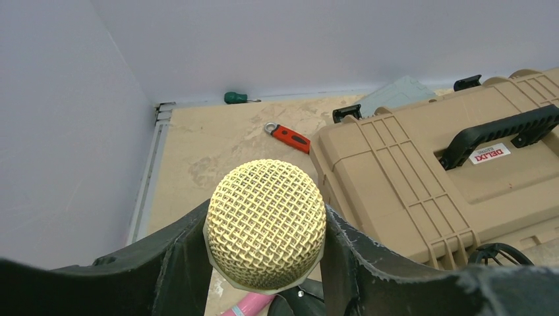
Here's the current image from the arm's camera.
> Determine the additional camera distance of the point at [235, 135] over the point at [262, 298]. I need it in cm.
about 22.5 centimetres
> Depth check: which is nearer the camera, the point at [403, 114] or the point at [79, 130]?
the point at [403, 114]
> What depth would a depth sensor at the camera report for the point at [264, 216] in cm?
about 11.2 centimetres
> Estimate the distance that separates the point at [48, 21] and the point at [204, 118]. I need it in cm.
about 34.2 centimetres
